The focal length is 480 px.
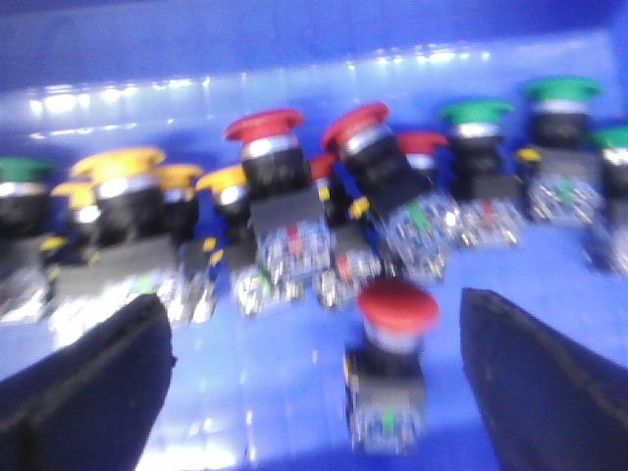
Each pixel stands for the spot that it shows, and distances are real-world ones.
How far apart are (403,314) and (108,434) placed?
0.155m

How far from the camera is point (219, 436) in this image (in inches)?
10.26

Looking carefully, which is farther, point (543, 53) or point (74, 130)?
point (543, 53)

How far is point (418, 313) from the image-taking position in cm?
21.6

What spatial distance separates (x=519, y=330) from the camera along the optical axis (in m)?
0.085

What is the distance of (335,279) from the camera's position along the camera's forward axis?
245mm

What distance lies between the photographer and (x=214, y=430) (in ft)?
0.855

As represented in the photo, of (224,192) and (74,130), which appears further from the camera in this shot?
(74,130)

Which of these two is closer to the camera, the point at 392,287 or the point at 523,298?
the point at 392,287

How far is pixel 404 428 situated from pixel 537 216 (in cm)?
12.9

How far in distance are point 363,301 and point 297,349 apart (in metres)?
0.064

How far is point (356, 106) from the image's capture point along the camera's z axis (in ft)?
0.912

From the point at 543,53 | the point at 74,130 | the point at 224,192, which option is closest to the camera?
the point at 224,192

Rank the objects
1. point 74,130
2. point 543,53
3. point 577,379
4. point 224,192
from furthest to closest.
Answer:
1. point 543,53
2. point 74,130
3. point 224,192
4. point 577,379

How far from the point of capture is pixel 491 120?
253 mm

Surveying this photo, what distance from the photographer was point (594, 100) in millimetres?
287

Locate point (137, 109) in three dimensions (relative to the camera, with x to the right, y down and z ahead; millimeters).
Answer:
(-98, -57, 267)

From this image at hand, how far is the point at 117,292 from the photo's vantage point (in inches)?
8.11

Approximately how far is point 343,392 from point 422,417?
49mm

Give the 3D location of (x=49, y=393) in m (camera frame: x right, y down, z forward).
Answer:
(-0.036, 0.025, 0.066)

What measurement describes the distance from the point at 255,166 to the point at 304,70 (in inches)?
3.44

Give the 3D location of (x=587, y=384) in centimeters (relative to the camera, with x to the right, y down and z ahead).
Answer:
(3.8, 2.4, 6.8)

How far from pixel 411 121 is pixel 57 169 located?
19.6 cm
